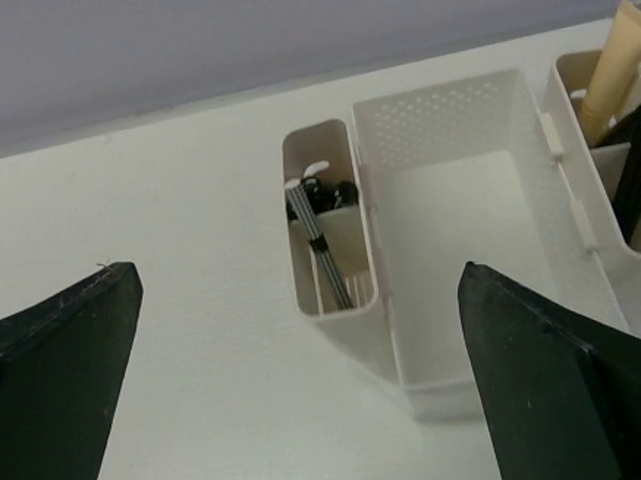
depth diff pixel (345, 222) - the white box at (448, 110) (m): -0.09
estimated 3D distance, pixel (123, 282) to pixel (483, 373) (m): 0.09
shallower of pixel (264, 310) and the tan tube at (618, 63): tan tube at (618, 63)
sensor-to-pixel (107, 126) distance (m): 0.57
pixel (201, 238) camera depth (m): 0.49
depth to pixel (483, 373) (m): 0.13
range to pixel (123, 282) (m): 0.14
